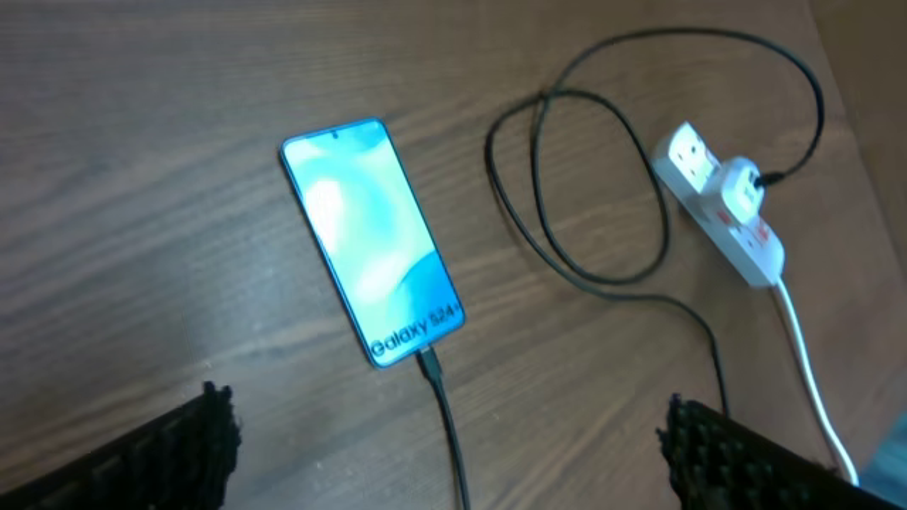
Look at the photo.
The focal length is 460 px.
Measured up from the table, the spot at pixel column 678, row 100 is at 0mm.
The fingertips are 208mm off the table.
